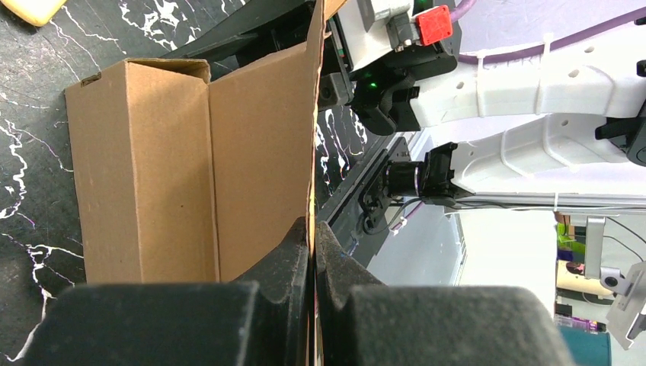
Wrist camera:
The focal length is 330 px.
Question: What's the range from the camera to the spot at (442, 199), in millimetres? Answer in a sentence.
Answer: From the viewpoint of this photo, the spot at (442, 199) is 515 mm away.

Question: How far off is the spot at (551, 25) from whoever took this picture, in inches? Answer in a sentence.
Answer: The camera sees the spot at (551, 25) at a depth of 22.4 in.

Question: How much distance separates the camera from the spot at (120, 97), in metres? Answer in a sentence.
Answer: The spot at (120, 97) sits 0.173 m from the camera.

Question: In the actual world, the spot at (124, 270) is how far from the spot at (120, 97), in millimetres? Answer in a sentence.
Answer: The estimated distance from the spot at (120, 97) to the spot at (124, 270) is 100 mm.

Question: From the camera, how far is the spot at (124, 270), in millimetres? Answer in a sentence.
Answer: The distance between the lens and the spot at (124, 270) is 196 mm.

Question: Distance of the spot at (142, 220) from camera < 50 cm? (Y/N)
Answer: Y.

